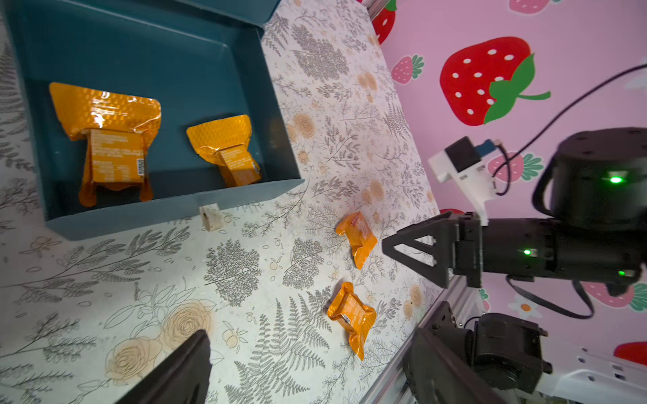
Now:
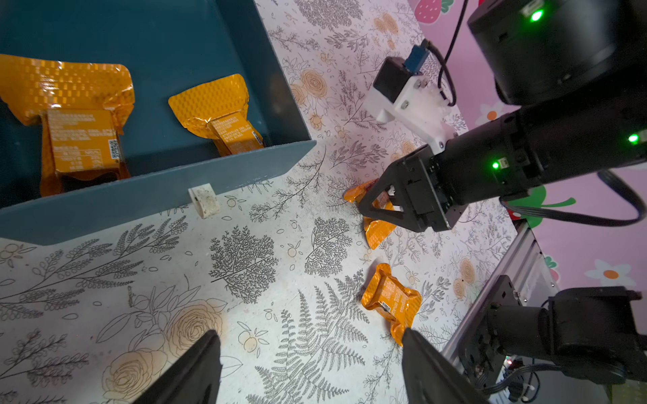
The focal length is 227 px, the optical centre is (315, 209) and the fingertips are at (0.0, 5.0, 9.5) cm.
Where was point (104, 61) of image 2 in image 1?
[140, 94]
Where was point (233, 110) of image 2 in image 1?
[238, 143]
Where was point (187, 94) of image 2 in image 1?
[202, 126]
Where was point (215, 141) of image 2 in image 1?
[221, 167]
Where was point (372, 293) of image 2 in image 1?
[336, 306]
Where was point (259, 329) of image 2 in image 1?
[241, 329]
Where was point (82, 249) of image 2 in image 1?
[100, 246]
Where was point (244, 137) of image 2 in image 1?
[245, 166]
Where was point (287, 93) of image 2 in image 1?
[285, 137]
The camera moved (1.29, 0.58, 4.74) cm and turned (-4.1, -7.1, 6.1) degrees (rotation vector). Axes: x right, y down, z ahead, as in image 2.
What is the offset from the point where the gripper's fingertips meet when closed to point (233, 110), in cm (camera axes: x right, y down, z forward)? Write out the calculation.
Match in image 1: (238, 143)
Lens distortion: small
Corrected for the turn = (238, 143) rotated by (4.1, 7.1, -6.1) degrees = (260, 135)
Disparity in x = 260 − 233 = 27 px
Pixels from centre = 260 − 315 = -55 px
Depth = (focal length × move right − pixels from centre × move ahead) ÷ disparity = (227 × 1.29 − (-55) × 4.74) ÷ 27 = (292.83 − (-260.7)) ÷ 27 = 553.53 ÷ 27 = 20.5 cm
Right of the camera ≈ -7.4 cm
Down from the camera ≈ -8.4 cm
From the fingertips = (right, down, depth) − fingertips = (-7.4, -8.4, 20.5) − (0.0, 5.0, 9.5) = (-7.4, -13.4, 11.0) cm
Would closing now pinch that exact spot? no
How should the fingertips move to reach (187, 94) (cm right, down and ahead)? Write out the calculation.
Match in image 1: (202, 126)
Lens distortion: small
Corrected for the turn = (202, 126) rotated by (4.1, 7.1, -6.1) degrees = (224, 123)
Disparity in x = 224 − 187 = 37 px
Pixels from centre = 224 − 315 = -91 px
Depth = (focal length × move right − pixels from centre × move ahead) ÷ disparity = (227 × 1.29 − (-91) × 4.74) ÷ 37 = (292.83 − (-431.34)) ÷ 37 = 724.17 ÷ 37 = 19.6 cm
Right of the camera ≈ -11.1 cm
Down from the camera ≈ -9.4 cm
From the fingertips = (right, down, depth) − fingertips = (-11.1, -9.4, 19.6) − (0.0, 5.0, 9.5) = (-11.1, -14.4, 10.1) cm
Would closing now pinch that exact spot? no
